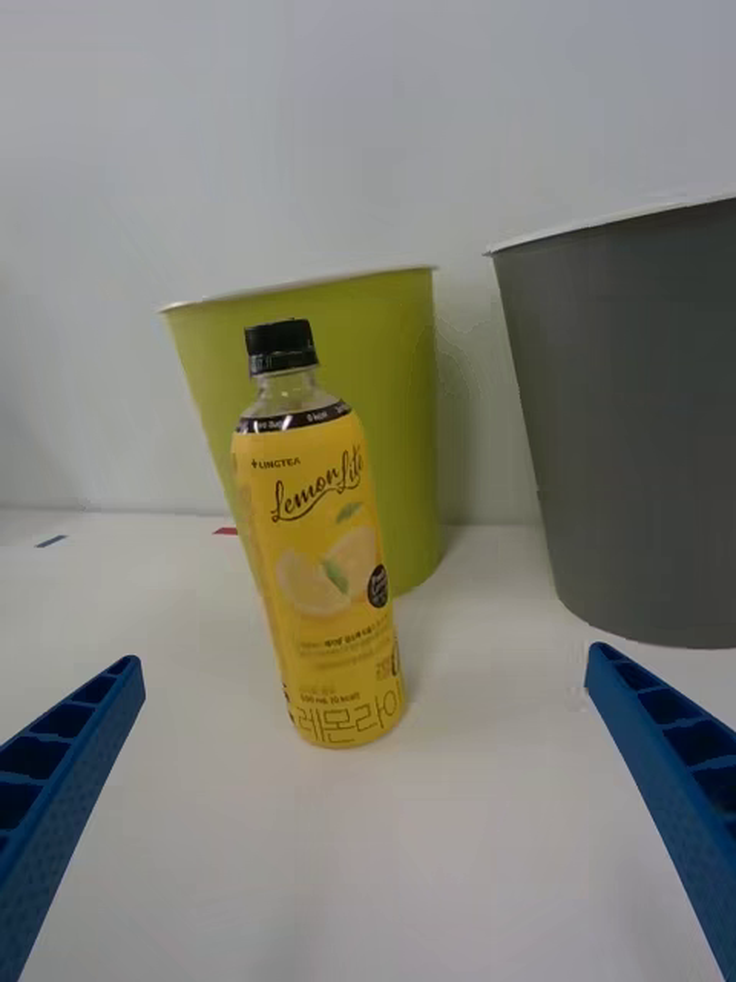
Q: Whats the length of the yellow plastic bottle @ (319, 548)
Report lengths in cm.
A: 20.4
